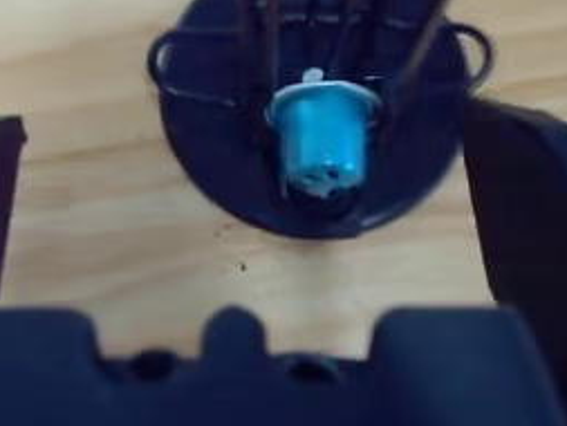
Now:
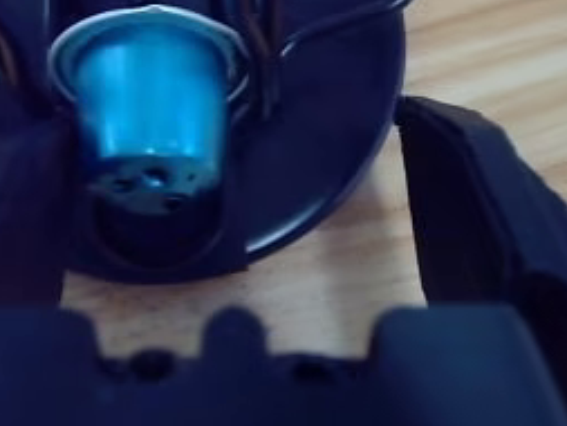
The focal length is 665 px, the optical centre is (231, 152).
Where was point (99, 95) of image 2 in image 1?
[298, 127]
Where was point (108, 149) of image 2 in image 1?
[303, 158]
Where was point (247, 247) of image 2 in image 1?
[362, 223]
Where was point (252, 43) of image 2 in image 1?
[386, 103]
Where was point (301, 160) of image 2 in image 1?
[400, 172]
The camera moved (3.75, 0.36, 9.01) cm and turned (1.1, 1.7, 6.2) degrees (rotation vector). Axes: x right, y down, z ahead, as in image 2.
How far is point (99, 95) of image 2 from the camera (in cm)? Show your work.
Same point in image 1: (298, 127)
Lens distortion: small
Corrected for the turn = (298, 127) rotated by (-1.1, -1.7, -6.2) degrees = (276, 134)
Shift in x = 276 - 99 = 177 px
Pixels from centre = 276 - 231 = 45 px
Depth = (focal length * move right - pixels from centre * move ahead) / shift = (665 * 3.75 - 45 * 9.01) / 177 = (2493.75 - 405.45) / 177 = 2088.3 / 177 = 11.8 cm
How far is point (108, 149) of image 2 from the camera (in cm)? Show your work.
Same point in image 1: (303, 158)
Lens distortion: small
Corrected for the turn = (303, 158) rotated by (-1.1, -1.7, -6.2) degrees = (284, 164)
Shift in x = 284 - 108 = 176 px
Pixels from centre = 284 - 231 = 53 px
Depth = (focal length * move right - pixels from centre * move ahead) / shift = (665 * 3.75 - 53 * 9.01) / 176 = (2493.75 - 477.53) / 176 = 2016.22 / 176 = 11.5 cm
